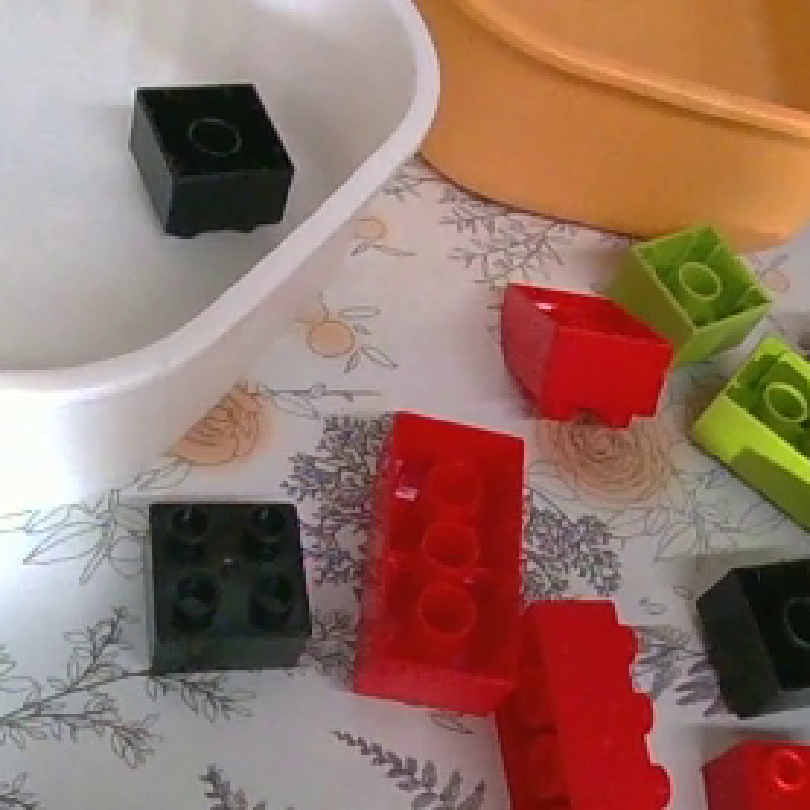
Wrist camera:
Operator: If the image were flipped so that left becomes right, which side of the long lime-green plastic brick at 785,429 would the black square lego at 217,170 be on, right or left?
A: left B: right
Robot: B: right
Operator: Explaining to a person looking back at the camera: is the black square lego at 217,170 on their left or right relative to the long lime-green plastic brick at 785,429?
A: right B: left
Robot: A: right
